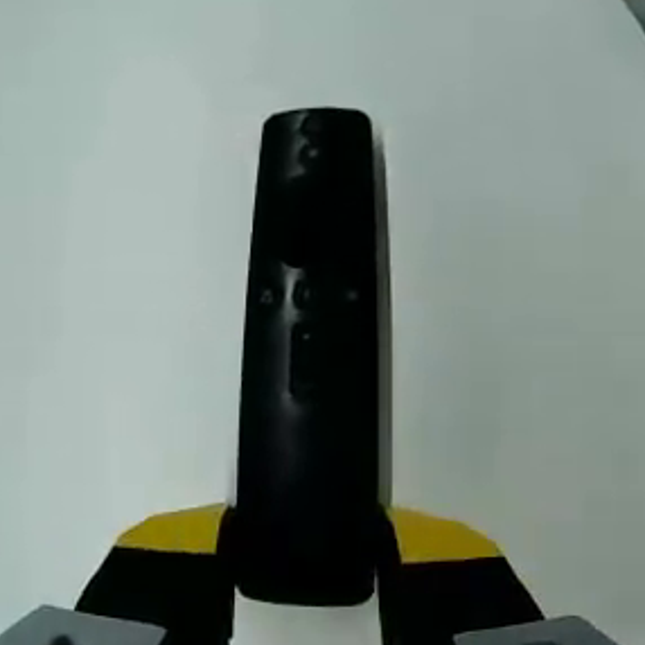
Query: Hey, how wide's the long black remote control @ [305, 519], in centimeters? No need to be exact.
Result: Best guess: 4 cm.
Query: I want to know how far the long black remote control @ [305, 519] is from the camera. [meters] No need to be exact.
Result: 0.11 m, roughly.
